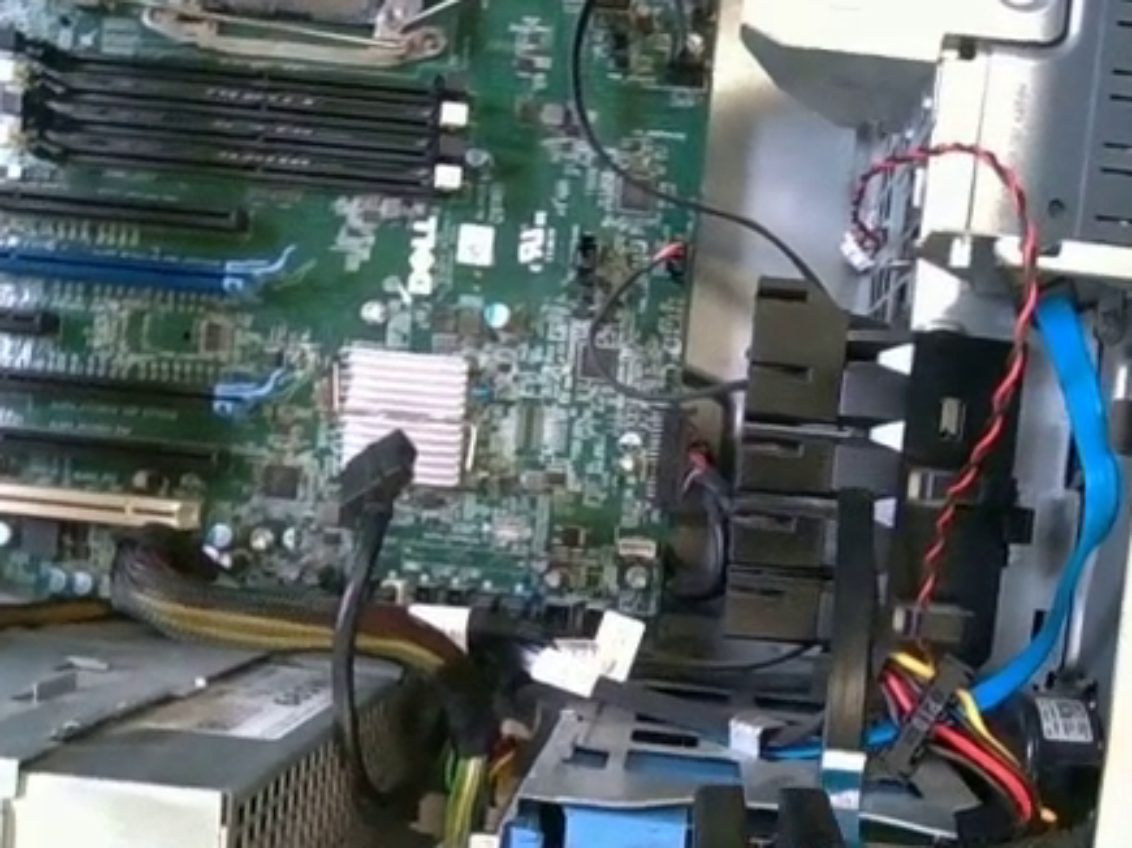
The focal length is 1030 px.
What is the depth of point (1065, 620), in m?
0.247
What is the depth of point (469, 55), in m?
0.351
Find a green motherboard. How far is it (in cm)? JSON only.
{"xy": [368, 235], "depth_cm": 35.5}
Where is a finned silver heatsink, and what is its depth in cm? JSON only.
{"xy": [404, 391], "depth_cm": 35.0}
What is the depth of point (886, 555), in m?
0.276
